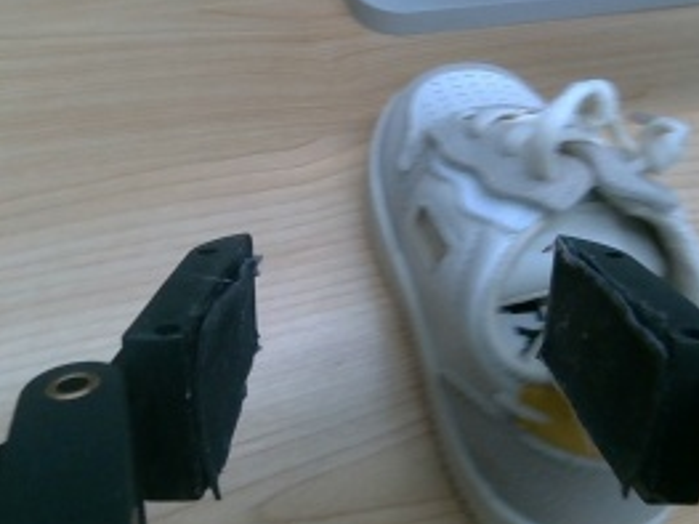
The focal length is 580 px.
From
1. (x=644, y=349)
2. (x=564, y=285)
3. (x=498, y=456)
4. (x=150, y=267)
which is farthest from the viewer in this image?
(x=150, y=267)

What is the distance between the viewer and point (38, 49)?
0.24 m

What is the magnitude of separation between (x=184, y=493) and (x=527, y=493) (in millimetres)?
100

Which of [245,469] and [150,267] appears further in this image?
[150,267]

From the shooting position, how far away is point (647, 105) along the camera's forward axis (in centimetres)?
25.7

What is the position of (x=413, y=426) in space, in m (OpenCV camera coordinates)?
(0.018, 0.048, 0.168)

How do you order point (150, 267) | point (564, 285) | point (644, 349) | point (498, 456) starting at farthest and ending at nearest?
point (150, 267) → point (498, 456) → point (564, 285) → point (644, 349)

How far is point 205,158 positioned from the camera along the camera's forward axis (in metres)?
0.22

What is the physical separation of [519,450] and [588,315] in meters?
0.06

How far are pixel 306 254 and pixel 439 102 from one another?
70mm

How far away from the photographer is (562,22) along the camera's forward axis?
0.29 meters

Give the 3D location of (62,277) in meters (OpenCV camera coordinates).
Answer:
(-0.093, 0.005, 0.185)

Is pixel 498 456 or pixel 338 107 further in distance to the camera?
pixel 338 107

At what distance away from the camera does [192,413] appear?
71 millimetres

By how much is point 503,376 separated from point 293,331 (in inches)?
2.97

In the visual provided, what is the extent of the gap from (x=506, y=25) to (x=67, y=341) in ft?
0.80

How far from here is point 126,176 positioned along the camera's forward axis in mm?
210

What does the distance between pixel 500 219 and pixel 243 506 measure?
0.333 feet

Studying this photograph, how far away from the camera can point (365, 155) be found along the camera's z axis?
0.23 meters

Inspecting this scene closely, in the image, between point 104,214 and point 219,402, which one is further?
point 104,214

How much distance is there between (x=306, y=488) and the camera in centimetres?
15.7

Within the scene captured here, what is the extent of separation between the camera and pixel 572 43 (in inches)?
11.01

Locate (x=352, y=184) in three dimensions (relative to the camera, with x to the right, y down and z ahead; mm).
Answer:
(1, -29, 217)
